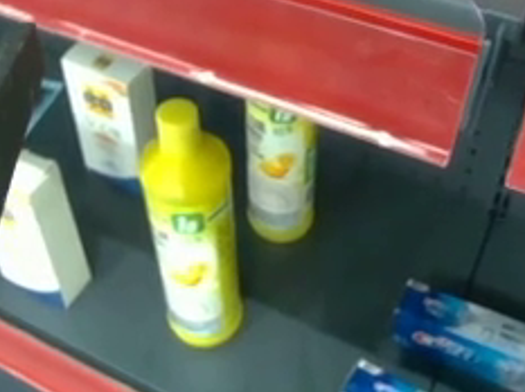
### Can the hand, opened 0.1 metres, get around the yellow bottle near 188,156?
(a) No
(b) Yes
(b)

### How far does the camera sit from the yellow bottle near 188,156?
(a) 0.678 metres
(b) 0.462 metres
(b)

